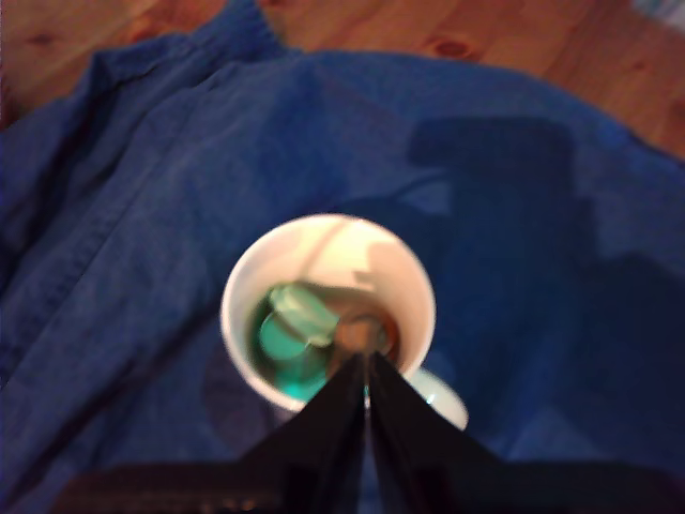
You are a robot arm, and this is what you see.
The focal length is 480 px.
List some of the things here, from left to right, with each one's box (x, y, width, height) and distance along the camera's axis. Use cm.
1. blue cloth: [0, 0, 685, 514]; 28.7 cm
2. brown object: [3, 0, 682, 157]; 39.1 cm
3. white cup: [220, 214, 248, 215]; 21.1 cm
4. green plastic object: [259, 313, 48, 50]; 20.5 cm
5. green plastic object: [269, 284, 70, 64]; 20.7 cm

